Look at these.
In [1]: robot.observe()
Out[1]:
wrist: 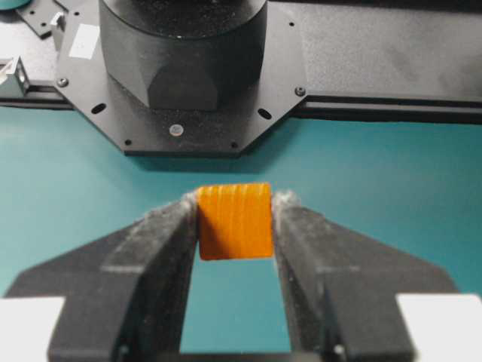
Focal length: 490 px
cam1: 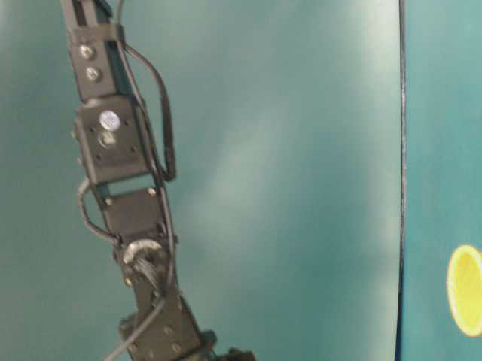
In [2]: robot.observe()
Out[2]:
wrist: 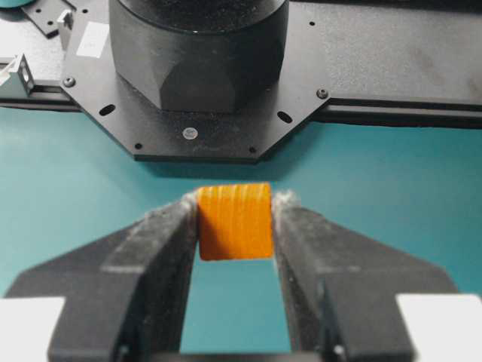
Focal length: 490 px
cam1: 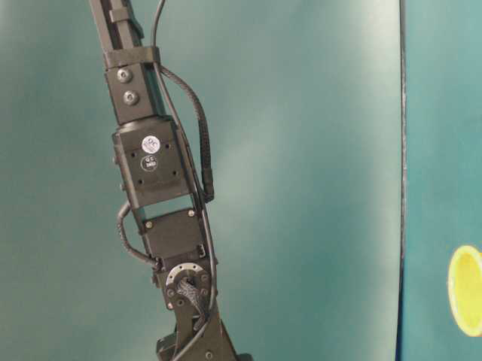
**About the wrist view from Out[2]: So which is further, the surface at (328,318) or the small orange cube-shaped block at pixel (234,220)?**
the small orange cube-shaped block at pixel (234,220)

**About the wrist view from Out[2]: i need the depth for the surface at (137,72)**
approx. 0.338 m

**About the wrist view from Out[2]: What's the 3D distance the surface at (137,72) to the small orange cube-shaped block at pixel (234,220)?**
approx. 0.227 m

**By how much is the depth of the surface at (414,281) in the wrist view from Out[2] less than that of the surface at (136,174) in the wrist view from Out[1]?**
0.282 m

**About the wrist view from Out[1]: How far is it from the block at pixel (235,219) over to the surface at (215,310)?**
approx. 0.187 m

